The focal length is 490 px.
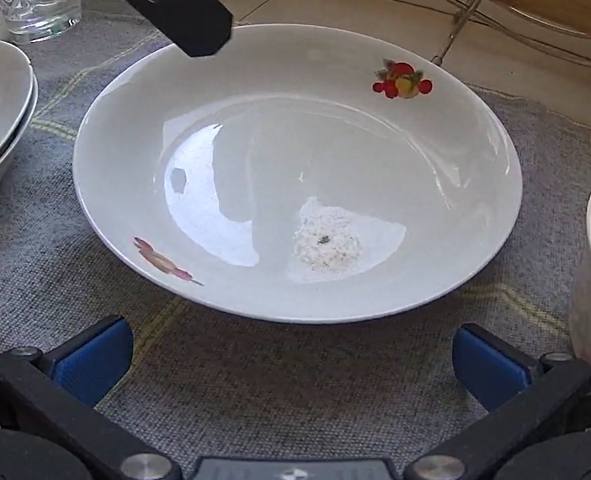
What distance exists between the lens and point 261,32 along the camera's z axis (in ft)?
0.815

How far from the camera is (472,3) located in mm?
272

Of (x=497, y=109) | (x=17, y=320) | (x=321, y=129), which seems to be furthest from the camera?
(x=497, y=109)

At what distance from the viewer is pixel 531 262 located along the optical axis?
195mm

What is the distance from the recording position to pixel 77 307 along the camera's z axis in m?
0.172

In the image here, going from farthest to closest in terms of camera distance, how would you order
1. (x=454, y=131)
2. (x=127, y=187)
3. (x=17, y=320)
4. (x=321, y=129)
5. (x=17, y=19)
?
(x=17, y=19) > (x=321, y=129) > (x=454, y=131) > (x=127, y=187) > (x=17, y=320)

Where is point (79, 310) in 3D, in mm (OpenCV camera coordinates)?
(-80, 27, 172)

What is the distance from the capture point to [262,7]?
14.17 inches

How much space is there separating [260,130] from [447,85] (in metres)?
0.096

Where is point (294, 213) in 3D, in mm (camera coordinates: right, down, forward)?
(0, -11, 208)

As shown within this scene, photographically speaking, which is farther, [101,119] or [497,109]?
[497,109]

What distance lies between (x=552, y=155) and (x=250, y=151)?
6.45 inches

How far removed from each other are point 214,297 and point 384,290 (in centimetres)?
5.4

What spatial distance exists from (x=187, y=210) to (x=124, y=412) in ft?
0.291

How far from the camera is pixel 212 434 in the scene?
0.145 meters

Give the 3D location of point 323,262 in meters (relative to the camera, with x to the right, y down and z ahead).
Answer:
(0.011, 0.009, 0.187)

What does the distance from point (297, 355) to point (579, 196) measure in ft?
0.551

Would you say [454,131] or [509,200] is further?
[454,131]

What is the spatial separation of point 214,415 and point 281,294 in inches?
1.81

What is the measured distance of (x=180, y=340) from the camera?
16.6 centimetres

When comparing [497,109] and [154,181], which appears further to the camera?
[497,109]

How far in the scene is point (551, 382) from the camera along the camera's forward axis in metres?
0.080

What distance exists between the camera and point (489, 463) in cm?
5.9
